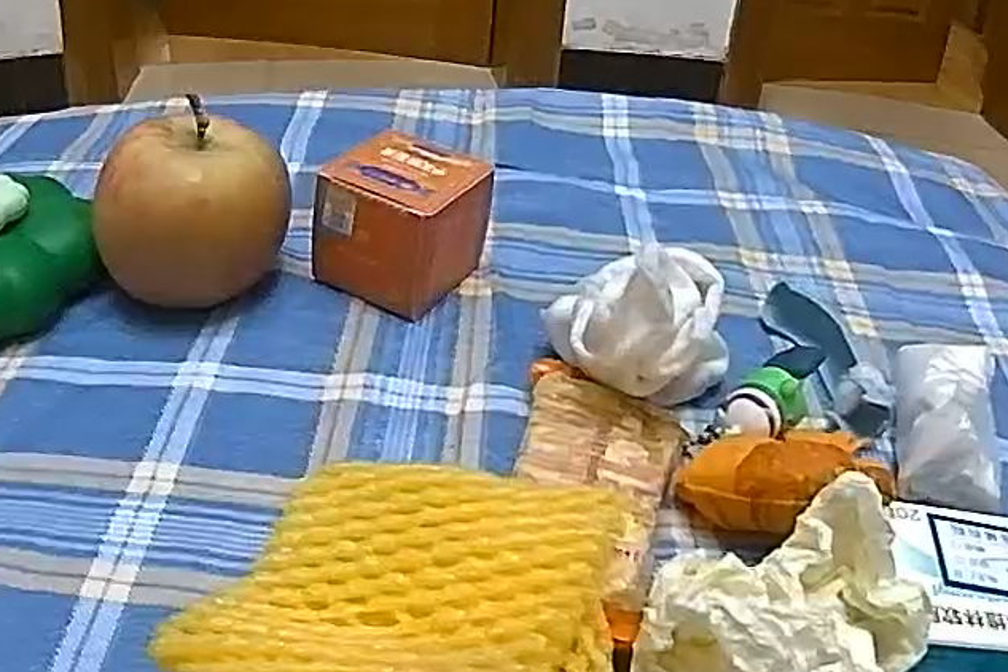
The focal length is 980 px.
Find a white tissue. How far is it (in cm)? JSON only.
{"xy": [822, 625], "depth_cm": 18.8}
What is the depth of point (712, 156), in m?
0.439
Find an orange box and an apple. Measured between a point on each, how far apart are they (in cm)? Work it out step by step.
Orange box: at (397, 207), depth ≈ 30.7 cm
Apple: at (193, 193), depth ≈ 29.7 cm
Offset in the image plane ≈ 6.4 cm
Depth offset = 30.7 - 29.7 = 1.0 cm
Distance = √(offset in the image plane² + depth offset²) = √(6.4² + 1.0²) = 6.5 cm
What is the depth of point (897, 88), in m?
2.202
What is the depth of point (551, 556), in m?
0.196
